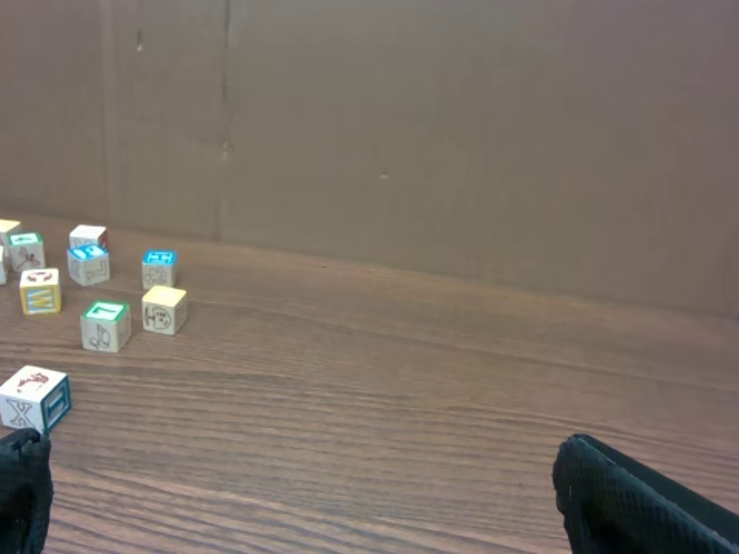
Is the tree-picture cube @ (162, 305) on the gripper's right or left side?
Answer:
Left
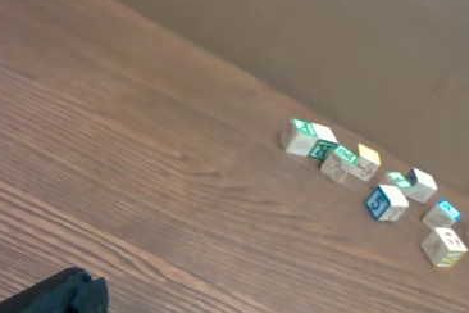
Is the tree-picture cube @ (442, 216) on the gripper's right or left side?
Answer:
Right
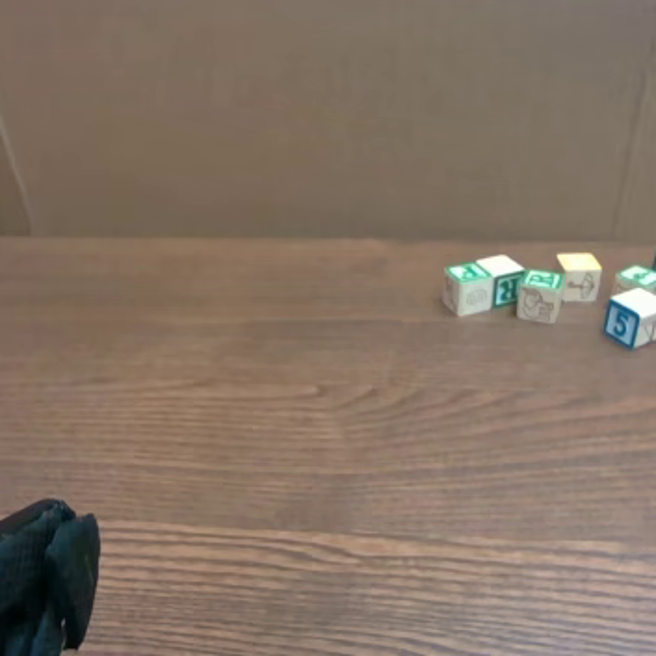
Is the cream cube @ (580, 264) on the gripper's right or left side?
Answer:
Right
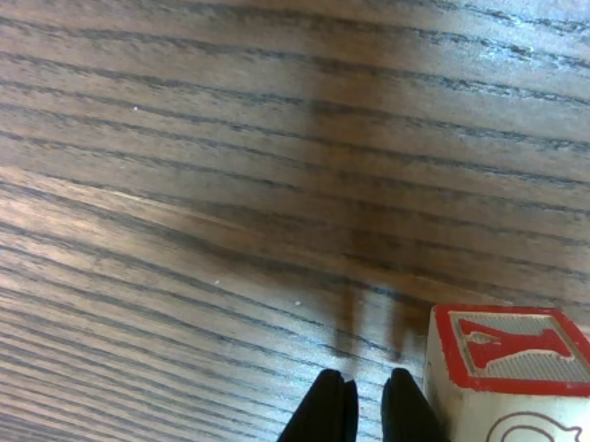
Is the cube @ (527, 398) on the gripper's right or left side?
Answer:
Right
